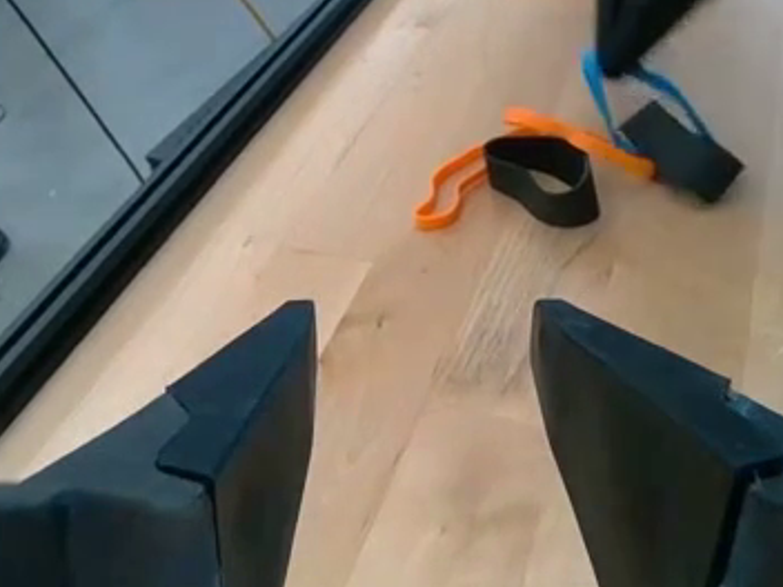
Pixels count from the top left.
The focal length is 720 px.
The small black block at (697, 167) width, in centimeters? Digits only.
2.3
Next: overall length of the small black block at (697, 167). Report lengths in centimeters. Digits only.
5.0
